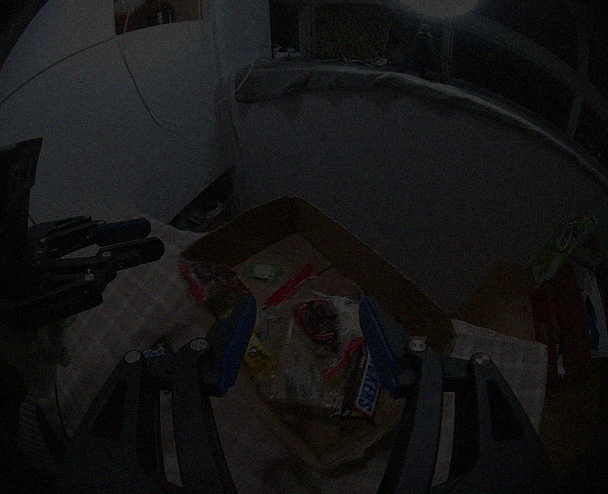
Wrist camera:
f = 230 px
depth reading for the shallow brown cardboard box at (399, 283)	21.4 cm
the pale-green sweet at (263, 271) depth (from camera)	28.5 cm
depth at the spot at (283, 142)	64.5 cm
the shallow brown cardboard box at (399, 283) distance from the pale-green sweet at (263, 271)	16.1 cm
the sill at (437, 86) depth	38.1 cm
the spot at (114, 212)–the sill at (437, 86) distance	78.8 cm
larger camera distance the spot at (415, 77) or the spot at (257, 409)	The spot at (415, 77)
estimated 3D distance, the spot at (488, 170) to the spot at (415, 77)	28.7 cm
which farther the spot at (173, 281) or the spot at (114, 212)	The spot at (114, 212)
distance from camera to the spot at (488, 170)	43.4 cm
